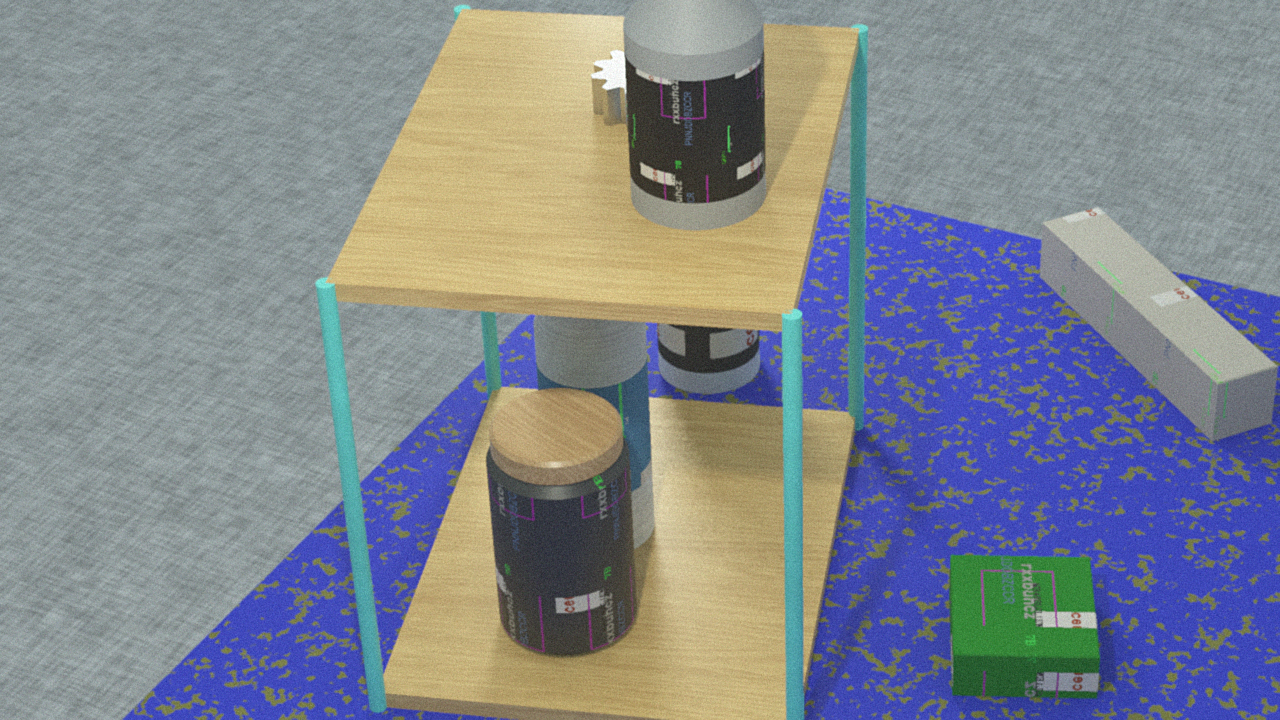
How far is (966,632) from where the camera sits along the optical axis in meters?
1.39

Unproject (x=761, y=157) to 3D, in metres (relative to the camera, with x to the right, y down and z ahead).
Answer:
(0.058, -0.097, 1.280)

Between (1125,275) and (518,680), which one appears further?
(1125,275)

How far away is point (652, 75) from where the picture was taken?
123.8 cm

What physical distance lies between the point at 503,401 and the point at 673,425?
0.11m

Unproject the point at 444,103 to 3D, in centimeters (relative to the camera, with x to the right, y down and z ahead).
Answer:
(-10.2, -13.3, 139.1)

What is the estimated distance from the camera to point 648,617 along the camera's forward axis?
4.724ft

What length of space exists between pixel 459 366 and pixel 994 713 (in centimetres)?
171.5

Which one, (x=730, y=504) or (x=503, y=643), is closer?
(x=503, y=643)

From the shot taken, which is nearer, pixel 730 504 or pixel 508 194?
pixel 508 194

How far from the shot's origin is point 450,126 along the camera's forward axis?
1371 mm

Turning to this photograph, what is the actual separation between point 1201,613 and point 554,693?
1.154ft

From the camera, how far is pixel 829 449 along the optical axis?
155.8cm

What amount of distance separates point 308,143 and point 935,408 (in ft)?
6.53

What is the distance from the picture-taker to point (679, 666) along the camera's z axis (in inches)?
55.37

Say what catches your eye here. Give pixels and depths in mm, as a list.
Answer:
- jar [562, 521]: 1359 mm

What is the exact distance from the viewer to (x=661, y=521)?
150.8cm

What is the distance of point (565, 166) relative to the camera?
133.3 centimetres
